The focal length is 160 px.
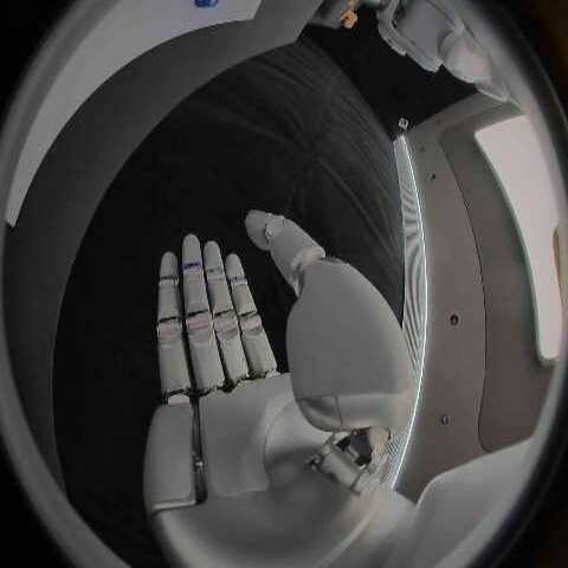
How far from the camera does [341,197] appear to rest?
0.926 metres

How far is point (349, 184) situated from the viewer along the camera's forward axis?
1000mm

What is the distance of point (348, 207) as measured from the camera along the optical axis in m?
0.956
